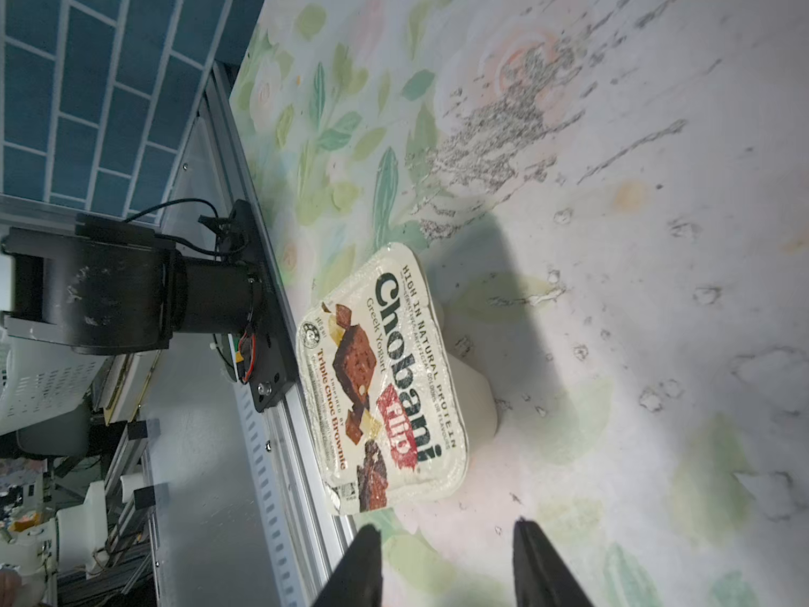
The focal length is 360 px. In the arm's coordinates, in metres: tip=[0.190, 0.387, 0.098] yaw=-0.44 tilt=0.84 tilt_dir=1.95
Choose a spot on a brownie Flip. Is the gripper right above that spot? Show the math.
Brownie Flip: pixel (382, 382)
Spot straight below the gripper: (561, 465)
Offset right in the image: about -0.070 m
Offset up in the image: about 0.033 m
Image right, in the arm's axes = (cos(yaw), sin(yaw)) = (cos(-0.44), sin(-0.44)) = (0.905, -0.426)
Image up, in the arm's axes = (-sin(yaw), cos(yaw)) = (0.426, 0.905)
Move = offset right * image right + offset up * image up = -0.070 * (0.905, -0.426) + 0.033 * (0.426, 0.905) = (-0.049, 0.060) m
Goal = tip + move = (0.190, 0.387) + (-0.049, 0.060) = (0.141, 0.447) m
Distance to move = sqrt((-0.049)^2 + 0.060^2) = 0.077 m
Lined up (within 0.02 m)? 0.077 >= 0.02, so no
